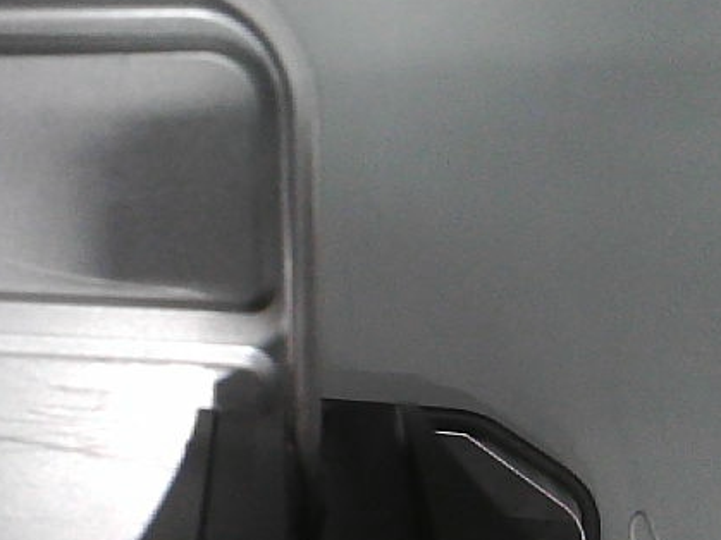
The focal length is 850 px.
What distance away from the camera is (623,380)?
3.141 ft

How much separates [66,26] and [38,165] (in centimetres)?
2.3

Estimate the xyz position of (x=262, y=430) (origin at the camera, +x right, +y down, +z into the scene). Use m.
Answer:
(-0.012, 0.020, 0.106)

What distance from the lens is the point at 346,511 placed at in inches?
3.69

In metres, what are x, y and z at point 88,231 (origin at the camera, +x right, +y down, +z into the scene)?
(-0.042, -0.006, 0.129)

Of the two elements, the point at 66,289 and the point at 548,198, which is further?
the point at 548,198

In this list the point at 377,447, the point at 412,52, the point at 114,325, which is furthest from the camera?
the point at 412,52

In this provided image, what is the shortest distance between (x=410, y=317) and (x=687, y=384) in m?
0.302

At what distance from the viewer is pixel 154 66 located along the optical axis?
12.2cm

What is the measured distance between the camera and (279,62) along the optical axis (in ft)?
0.378

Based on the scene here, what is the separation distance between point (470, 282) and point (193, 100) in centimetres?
86.7

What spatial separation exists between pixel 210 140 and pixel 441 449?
0.180 ft

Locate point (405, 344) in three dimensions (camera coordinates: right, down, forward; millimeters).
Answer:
(53, 89, 1027)

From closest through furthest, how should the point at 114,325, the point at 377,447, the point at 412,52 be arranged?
the point at 377,447
the point at 114,325
the point at 412,52

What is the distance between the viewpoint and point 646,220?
935 millimetres

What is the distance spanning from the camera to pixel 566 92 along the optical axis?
935 mm

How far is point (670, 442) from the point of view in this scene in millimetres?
982

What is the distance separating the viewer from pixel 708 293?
3.065 feet

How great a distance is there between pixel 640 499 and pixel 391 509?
1012mm

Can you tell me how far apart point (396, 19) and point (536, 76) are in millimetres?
163

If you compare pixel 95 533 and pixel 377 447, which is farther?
pixel 95 533

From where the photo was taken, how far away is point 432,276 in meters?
0.987

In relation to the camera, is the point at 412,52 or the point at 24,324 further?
the point at 412,52
